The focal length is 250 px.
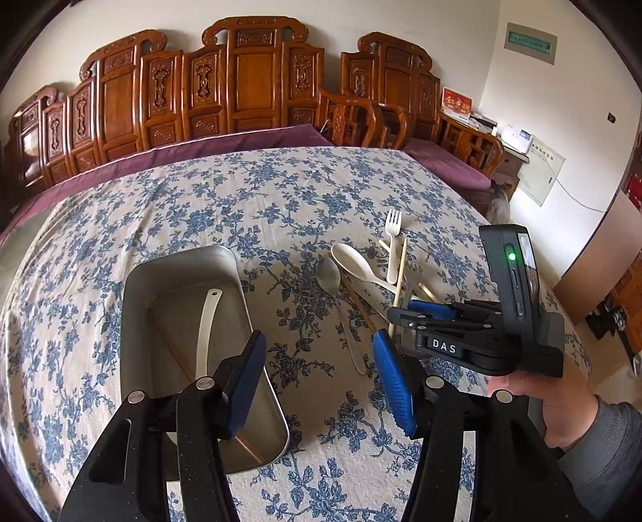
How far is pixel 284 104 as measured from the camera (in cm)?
100.7

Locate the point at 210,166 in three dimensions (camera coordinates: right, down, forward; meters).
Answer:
(-0.251, -0.244, 0.486)

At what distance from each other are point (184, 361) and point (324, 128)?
1.154 meters

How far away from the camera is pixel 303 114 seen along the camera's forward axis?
1.076 meters

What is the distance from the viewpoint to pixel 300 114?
107.1 centimetres

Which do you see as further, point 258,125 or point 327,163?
point 258,125

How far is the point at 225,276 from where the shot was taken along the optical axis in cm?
26.7

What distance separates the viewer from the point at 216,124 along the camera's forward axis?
0.960 meters

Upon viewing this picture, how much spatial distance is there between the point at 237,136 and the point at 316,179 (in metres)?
0.725

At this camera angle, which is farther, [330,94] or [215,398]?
[330,94]

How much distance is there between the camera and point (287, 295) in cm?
27.8

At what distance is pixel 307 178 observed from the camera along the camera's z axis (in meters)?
0.476

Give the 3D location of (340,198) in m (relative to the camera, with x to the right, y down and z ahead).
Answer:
(0.037, -0.135, 0.434)

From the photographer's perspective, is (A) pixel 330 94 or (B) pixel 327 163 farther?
(A) pixel 330 94

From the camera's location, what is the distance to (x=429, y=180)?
57.1 cm

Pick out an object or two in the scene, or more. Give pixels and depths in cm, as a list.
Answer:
- brown wooden chopstick (177,353): 21.0 cm
- white long-handled plastic spoon (207,325): 21.2 cm
- rectangular metal tray (133,321): 18.6 cm

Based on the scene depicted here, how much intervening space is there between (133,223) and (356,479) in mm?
479

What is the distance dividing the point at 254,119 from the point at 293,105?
212mm
